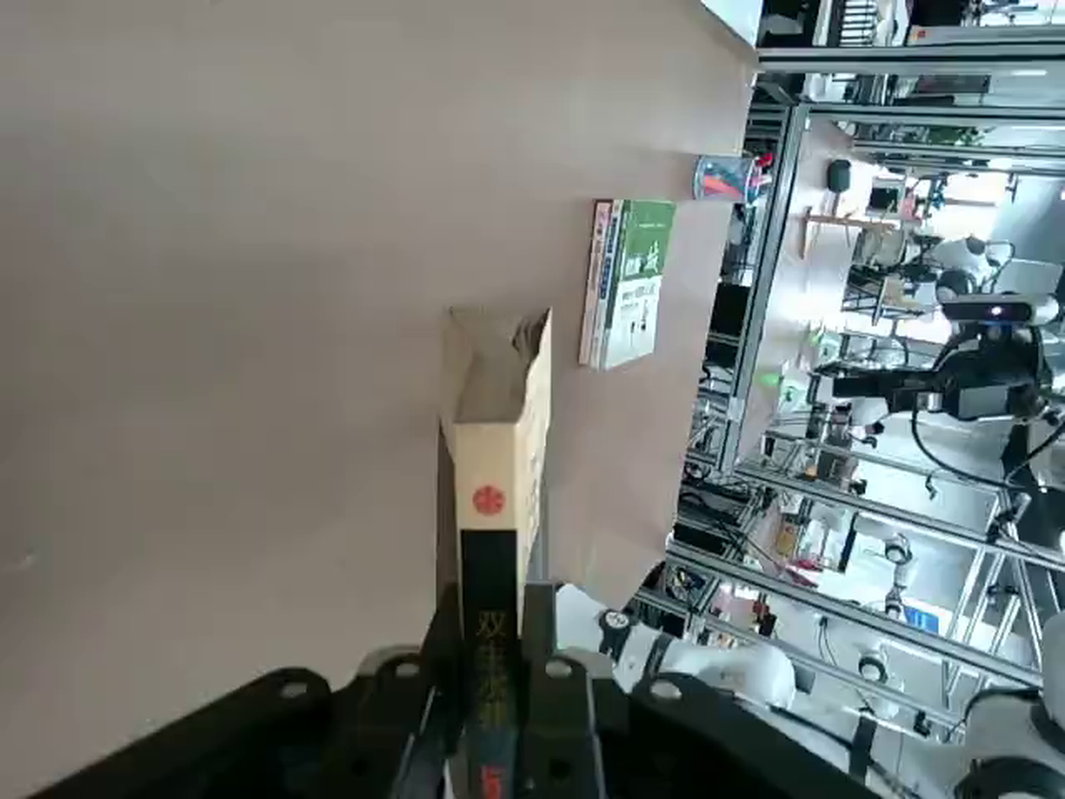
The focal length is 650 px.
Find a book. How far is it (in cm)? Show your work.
Pixel: (641, 223)
Edge pixels: (618, 365), (645, 201)
Span in the image = sqrt((645 - 618)^2 + (365 - 201)^2) = 166 px
True span ≈ 23.8 cm
Distance = focal length * true span / span in the image = 650 * 23.8 / 166 = 93.2 cm
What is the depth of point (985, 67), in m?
1.117
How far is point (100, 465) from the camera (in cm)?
39.4
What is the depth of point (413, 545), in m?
0.701
